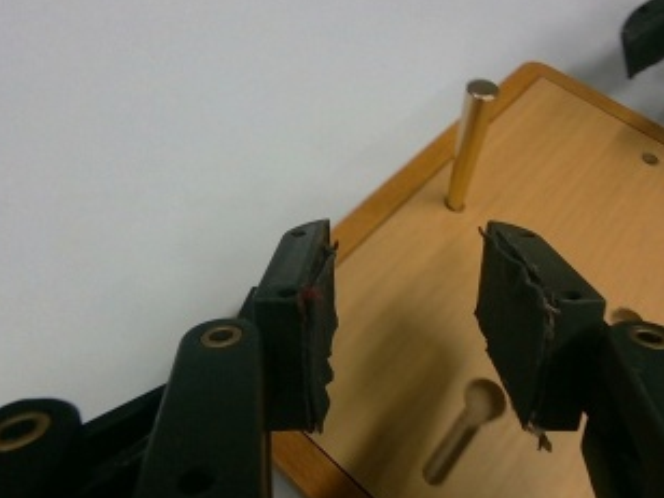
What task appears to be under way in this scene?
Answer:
The robot appears to be inserting a metal peg into a wooden board or removing it.
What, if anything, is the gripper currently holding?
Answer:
Nothing
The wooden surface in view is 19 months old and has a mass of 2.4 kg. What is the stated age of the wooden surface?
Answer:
The wooden surface is 19 months old.
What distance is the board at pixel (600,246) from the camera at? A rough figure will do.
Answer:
5 in.
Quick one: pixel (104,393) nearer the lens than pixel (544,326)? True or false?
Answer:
False.
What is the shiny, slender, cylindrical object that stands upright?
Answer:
A metal peg
